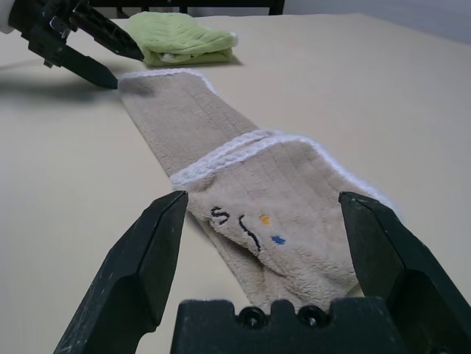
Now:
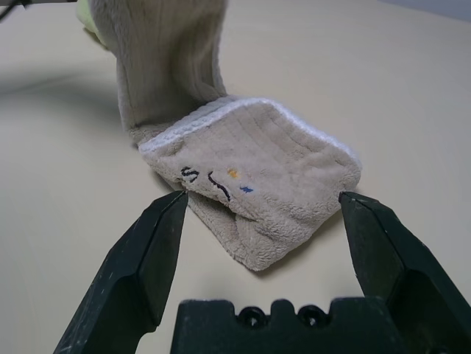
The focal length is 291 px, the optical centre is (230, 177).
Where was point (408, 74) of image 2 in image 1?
[454, 115]
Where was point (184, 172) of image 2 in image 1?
[214, 212]
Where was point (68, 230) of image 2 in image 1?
[91, 260]
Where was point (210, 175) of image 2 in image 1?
[241, 220]
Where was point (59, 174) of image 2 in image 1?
[89, 197]
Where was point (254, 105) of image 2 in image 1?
[291, 143]
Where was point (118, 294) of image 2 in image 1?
on the gripper
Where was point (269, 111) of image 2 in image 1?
[307, 151]
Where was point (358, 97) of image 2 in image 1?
[399, 137]
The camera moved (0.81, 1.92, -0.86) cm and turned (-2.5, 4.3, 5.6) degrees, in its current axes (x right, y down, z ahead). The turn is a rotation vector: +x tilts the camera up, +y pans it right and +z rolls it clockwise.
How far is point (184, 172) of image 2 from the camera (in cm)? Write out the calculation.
Same point in image 1: (214, 212)
Lens distortion: small
Corrected for the turn = (214, 212) rotated by (2.5, -4.3, -5.6) degrees = (195, 202)
Shift in y = 202 - 172 = 30 px
Pixels from centre = 202 - 177 = 25 px
Depth = (focal length * move down - pixels from centre * move ahead) / shift = (291 * 1.92 - 25 * (-0.86)) / 30 = (558.72 - (-21.5)) / 30 = 580.22 / 30 = 19.3 cm
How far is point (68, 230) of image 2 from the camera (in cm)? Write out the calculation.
Same point in image 1: (91, 260)
Lens distortion: small
Corrected for the turn = (91, 260) rotated by (2.5, -4.3, -5.6) degrees = (74, 264)
Shift in y = 264 - 230 = 34 px
Pixels from centre = 264 - 177 = 87 px
Depth = (focal length * move down - pixels from centre * move ahead) / shift = (291 * 1.92 - 87 * (-0.86)) / 34 = (558.72 - (-74.82)) / 34 = 633.54 / 34 = 18.6 cm
